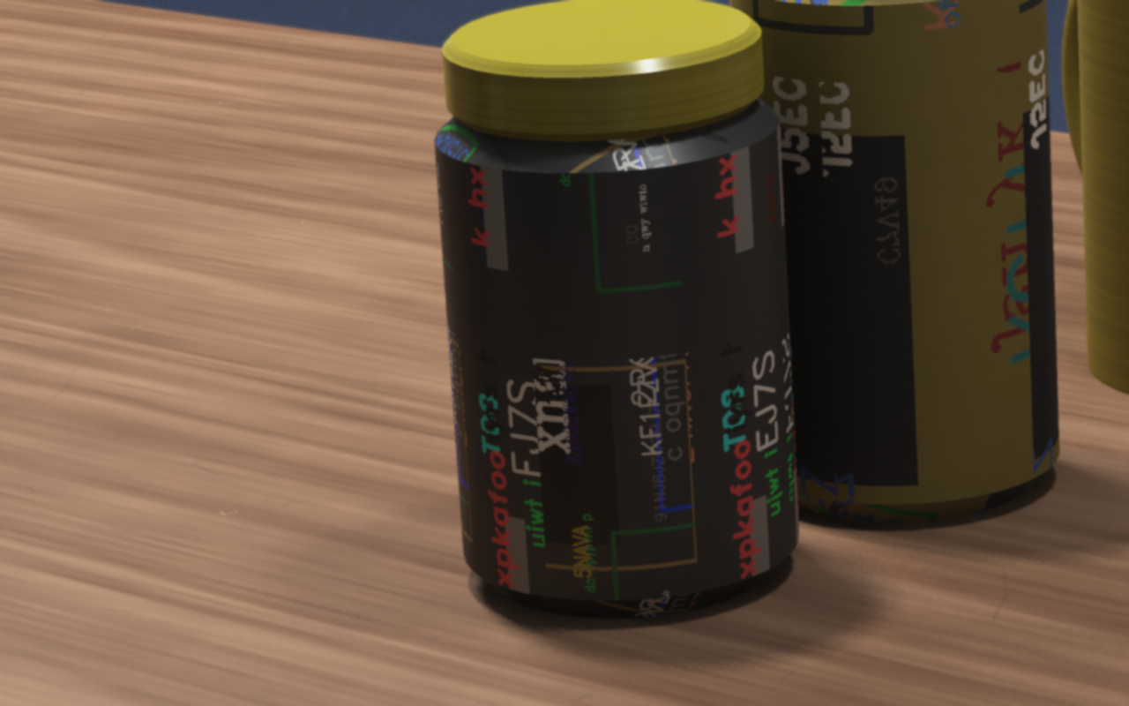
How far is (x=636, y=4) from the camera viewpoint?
898mm

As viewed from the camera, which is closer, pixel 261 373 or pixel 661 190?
pixel 661 190

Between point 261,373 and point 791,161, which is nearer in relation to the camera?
point 791,161

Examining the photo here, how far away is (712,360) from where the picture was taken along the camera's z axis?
0.868 meters

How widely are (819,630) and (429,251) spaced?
12.07 inches

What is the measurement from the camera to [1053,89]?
426.7cm

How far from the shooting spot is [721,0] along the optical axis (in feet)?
15.532

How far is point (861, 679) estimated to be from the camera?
845mm

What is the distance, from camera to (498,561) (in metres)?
0.887

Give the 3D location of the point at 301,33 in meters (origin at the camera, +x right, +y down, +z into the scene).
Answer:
(-0.083, -0.101, 1.413)

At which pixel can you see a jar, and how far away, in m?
(616, 306), 0.859 m

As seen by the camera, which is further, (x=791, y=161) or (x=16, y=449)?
(x=16, y=449)

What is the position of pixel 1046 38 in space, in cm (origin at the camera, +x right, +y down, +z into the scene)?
(9.9, -6.5, 92.0)

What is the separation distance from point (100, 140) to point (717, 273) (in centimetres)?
46.1

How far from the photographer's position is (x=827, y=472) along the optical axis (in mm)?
925

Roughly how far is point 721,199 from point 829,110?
50 millimetres

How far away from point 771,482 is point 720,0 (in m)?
3.871

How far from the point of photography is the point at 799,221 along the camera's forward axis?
91.2 centimetres
